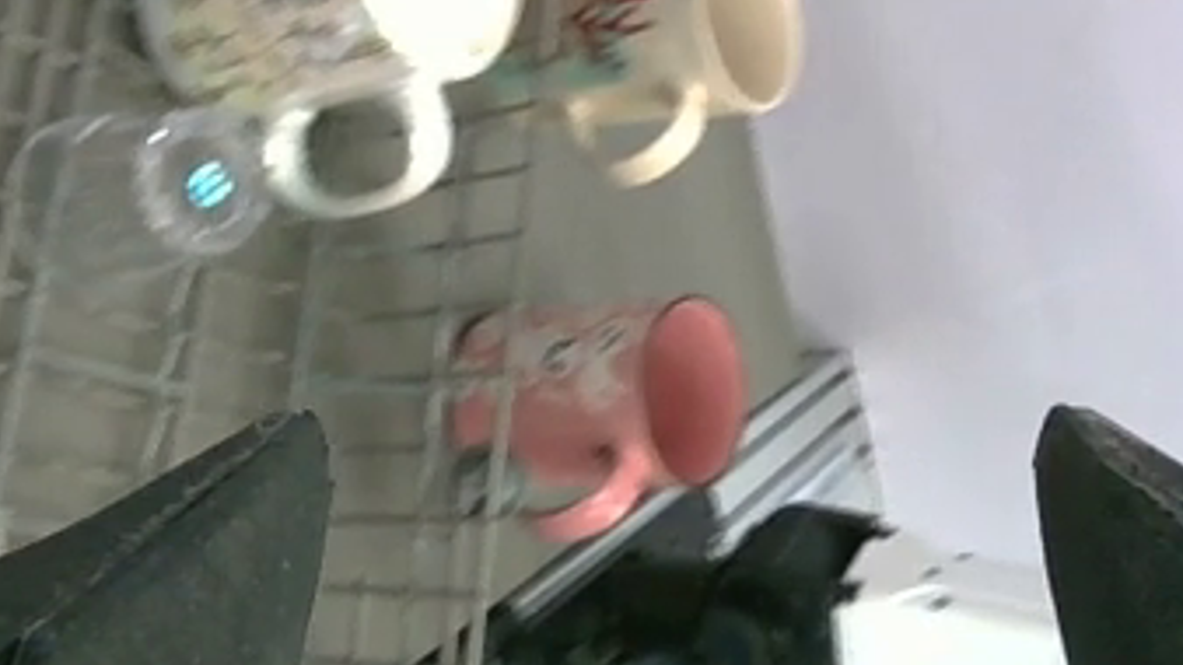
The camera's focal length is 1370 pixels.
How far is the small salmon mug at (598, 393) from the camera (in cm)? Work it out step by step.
Actual size ≈ 9.9 cm
Edge pixels: (593, 308), (607, 528)
Size in the image = √((607 − 593)² + (528 − 308)²) = 220 px
Distance from the camera = focal length × actual size / size in the image = 1370 × 9.9 / 220 = 61.6 cm
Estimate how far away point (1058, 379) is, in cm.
91.6
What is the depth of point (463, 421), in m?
0.641
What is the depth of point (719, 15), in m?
0.670
